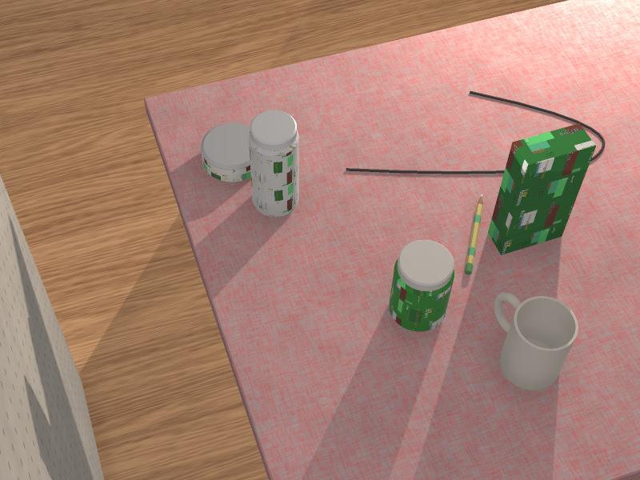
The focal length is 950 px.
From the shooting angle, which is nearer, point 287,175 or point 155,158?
point 287,175

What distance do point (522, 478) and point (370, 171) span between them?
0.468 m

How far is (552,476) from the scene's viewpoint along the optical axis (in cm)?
106.3

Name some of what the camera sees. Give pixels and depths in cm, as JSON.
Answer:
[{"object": "jar", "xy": [274, 163], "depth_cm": 117.4}, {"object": "can", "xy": [227, 152], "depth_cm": 128.8}, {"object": "box", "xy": [540, 187], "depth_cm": 114.1}]

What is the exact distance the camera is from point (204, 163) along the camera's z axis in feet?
4.265

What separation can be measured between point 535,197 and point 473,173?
0.174 m

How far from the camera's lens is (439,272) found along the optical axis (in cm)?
109.5

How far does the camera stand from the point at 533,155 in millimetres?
1102

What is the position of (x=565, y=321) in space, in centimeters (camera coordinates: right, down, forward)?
(28.2, 9.3, 109.7)

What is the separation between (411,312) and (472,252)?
150mm

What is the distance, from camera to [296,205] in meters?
1.270

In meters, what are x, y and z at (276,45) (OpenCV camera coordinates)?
(-0.118, -0.526, 2.575)

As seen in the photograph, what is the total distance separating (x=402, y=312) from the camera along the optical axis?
1.143 metres

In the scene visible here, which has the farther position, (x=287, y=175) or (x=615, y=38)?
(x=615, y=38)

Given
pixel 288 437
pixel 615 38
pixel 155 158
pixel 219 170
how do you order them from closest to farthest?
pixel 288 437
pixel 219 170
pixel 615 38
pixel 155 158

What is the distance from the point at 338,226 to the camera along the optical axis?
126.1cm

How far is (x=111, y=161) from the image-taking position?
7.626ft

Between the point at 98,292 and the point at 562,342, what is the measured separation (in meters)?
1.250
